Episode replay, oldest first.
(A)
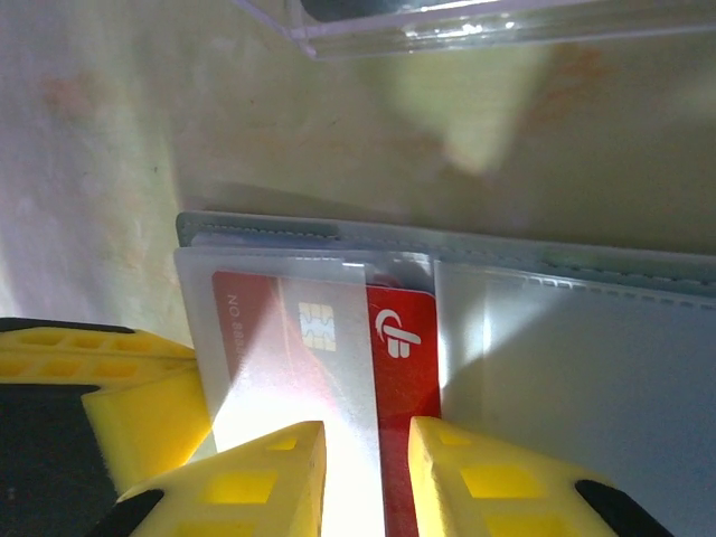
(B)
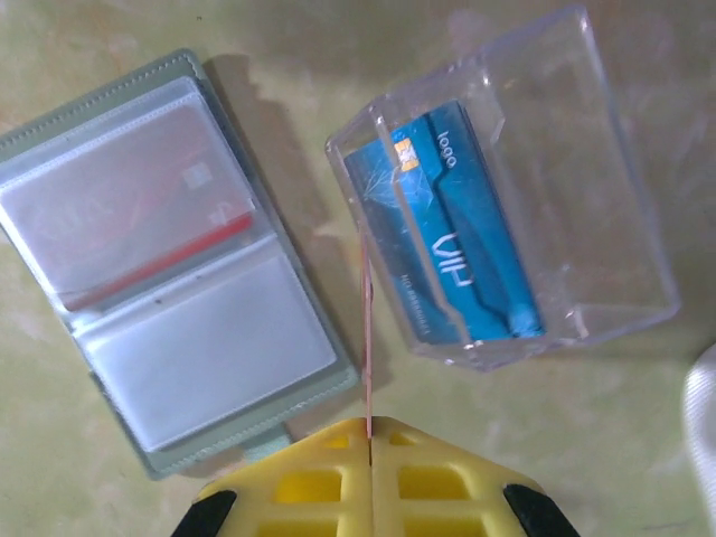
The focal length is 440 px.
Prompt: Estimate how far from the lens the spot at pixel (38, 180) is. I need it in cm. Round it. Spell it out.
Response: Seventeen centimetres

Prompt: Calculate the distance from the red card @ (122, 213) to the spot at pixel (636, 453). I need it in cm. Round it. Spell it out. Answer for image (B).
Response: Twenty-six centimetres

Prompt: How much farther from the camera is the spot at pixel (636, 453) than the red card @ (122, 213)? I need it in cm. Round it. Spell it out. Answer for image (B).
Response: Four centimetres

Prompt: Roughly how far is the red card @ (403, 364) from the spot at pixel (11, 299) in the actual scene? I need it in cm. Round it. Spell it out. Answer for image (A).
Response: Thirty-one centimetres

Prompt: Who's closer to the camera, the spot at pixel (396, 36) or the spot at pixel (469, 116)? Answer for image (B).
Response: The spot at pixel (469, 116)

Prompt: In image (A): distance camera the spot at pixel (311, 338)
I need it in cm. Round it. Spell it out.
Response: Nine centimetres

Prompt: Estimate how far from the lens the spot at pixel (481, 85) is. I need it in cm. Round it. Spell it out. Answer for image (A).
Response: Seven centimetres

